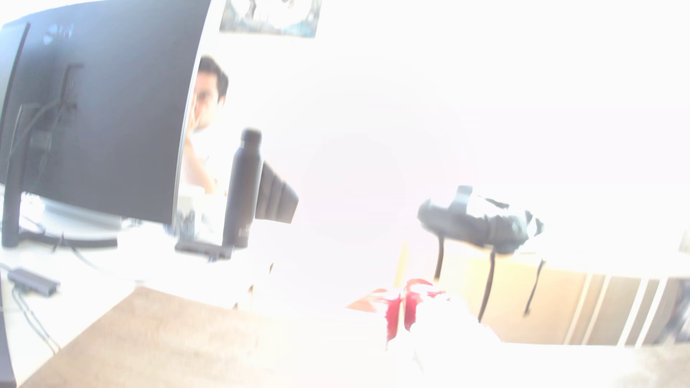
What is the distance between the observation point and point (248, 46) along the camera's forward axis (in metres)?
1.119

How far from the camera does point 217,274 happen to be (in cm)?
65.8

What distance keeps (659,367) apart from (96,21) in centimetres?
107.5

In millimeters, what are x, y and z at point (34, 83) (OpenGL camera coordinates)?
(-608, 222, -556)

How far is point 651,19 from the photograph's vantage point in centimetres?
100.1

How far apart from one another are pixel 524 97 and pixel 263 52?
71.2cm

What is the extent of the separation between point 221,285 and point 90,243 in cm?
26.8

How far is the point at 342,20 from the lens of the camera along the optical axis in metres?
1.093

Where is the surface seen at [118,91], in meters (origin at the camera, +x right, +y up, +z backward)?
(-0.382, 0.175, -0.572)

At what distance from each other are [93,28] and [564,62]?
1145 mm

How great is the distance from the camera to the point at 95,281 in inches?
20.45

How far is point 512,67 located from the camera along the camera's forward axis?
1.079m

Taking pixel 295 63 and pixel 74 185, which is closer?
pixel 74 185

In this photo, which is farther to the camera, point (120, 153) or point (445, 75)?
point (445, 75)

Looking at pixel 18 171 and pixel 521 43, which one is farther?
pixel 521 43

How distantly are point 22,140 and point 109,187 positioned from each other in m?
0.211

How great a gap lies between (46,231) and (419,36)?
1.003 metres

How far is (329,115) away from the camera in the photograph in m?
1.128

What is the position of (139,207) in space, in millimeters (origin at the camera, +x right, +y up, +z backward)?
(-342, -7, -603)

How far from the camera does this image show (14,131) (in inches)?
19.64

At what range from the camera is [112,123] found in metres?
0.579
